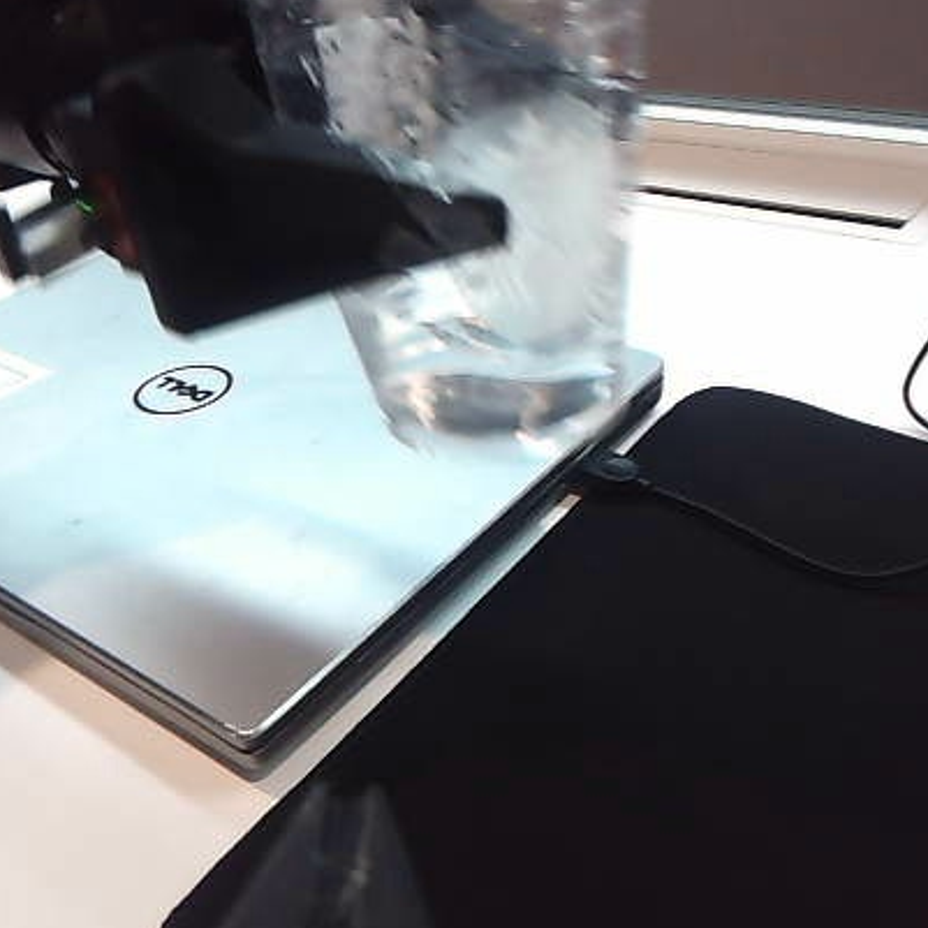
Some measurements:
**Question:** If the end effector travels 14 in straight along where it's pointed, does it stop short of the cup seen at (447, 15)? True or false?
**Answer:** false

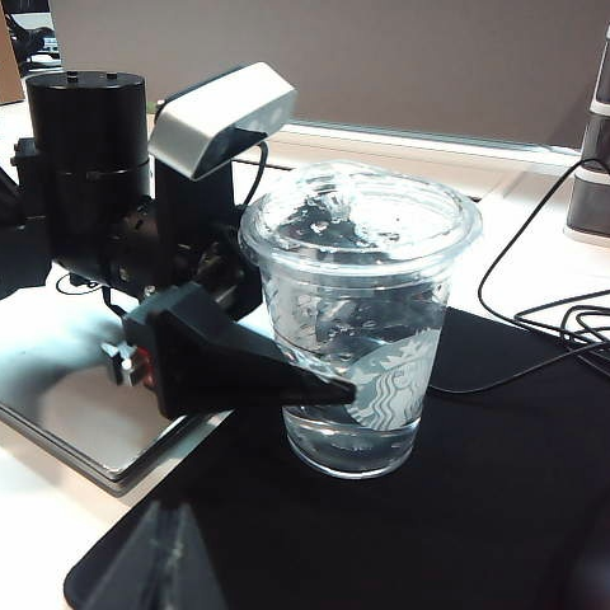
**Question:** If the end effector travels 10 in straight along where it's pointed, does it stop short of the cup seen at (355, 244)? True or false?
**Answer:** false

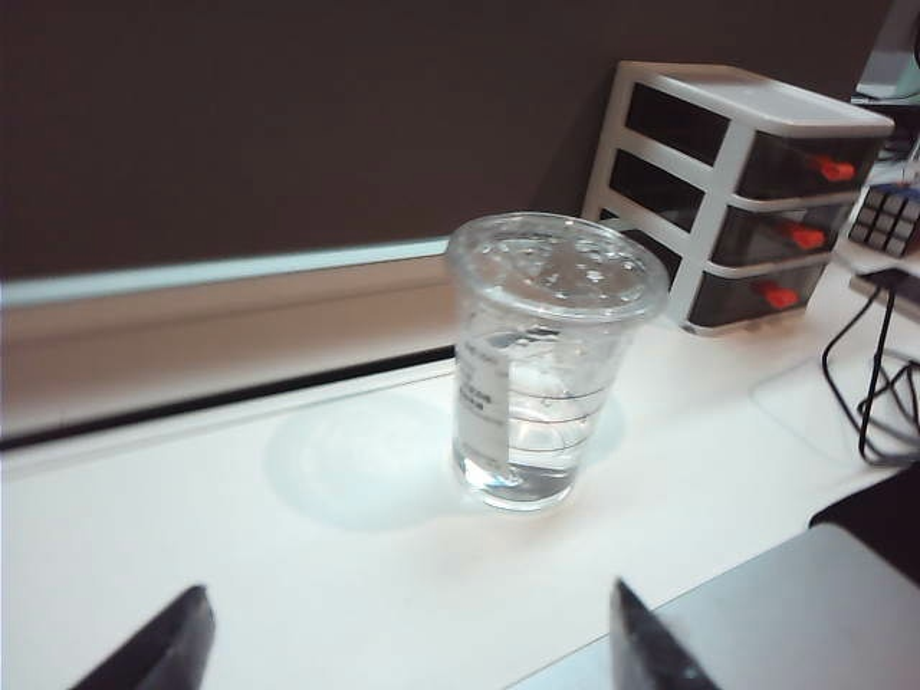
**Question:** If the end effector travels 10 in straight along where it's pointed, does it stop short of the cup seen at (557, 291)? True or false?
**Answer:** false

